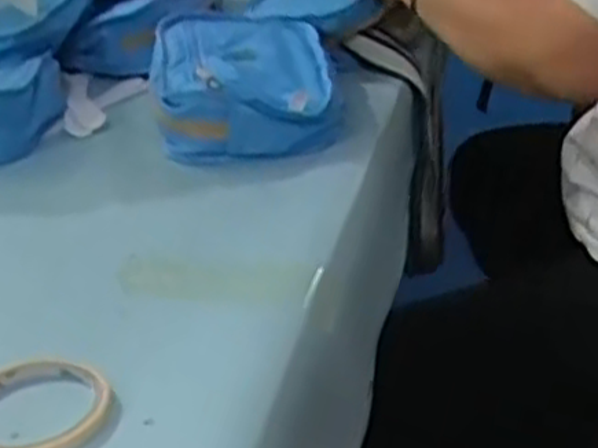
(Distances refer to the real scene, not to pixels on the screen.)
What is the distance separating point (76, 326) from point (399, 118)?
419mm

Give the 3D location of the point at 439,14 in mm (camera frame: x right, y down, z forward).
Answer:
(118, -177, 809)

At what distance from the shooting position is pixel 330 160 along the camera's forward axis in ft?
2.573

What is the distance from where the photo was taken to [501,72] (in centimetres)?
81.9

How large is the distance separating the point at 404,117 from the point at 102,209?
0.337 m

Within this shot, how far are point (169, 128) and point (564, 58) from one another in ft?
1.066

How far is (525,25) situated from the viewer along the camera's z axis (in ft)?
2.476

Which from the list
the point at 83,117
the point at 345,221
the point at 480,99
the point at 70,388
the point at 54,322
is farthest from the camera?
the point at 480,99

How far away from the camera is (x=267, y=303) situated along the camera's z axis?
0.633 m

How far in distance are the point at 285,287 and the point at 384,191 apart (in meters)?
0.239

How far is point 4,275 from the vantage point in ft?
2.218

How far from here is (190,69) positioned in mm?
833

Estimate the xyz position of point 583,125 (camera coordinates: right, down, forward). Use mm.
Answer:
(276, -96, 941)

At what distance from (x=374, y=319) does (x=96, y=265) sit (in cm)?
22.5

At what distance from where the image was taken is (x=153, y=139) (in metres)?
0.853

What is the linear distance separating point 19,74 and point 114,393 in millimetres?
387

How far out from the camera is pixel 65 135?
859 millimetres

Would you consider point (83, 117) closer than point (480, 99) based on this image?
Yes

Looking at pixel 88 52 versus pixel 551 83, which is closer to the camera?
pixel 551 83

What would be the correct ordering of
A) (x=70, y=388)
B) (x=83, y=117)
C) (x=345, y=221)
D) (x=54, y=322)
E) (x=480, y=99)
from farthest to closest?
(x=480, y=99) → (x=83, y=117) → (x=345, y=221) → (x=54, y=322) → (x=70, y=388)

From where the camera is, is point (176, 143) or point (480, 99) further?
point (480, 99)

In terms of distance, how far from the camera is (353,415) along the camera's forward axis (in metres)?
0.650

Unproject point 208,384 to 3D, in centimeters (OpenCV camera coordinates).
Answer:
(-5.5, 9.7, 57.3)
